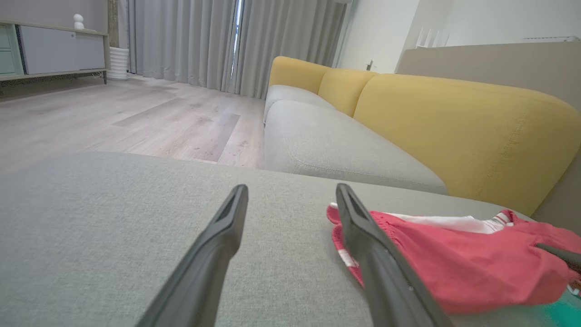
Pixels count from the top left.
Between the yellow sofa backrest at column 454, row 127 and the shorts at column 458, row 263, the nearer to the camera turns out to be the shorts.
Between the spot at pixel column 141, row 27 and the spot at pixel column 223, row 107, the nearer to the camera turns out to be the spot at pixel column 223, row 107.
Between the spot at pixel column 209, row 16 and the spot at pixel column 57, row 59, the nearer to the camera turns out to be the spot at pixel column 57, row 59.
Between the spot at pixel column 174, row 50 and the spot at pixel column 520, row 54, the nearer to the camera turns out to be the spot at pixel column 520, row 54.
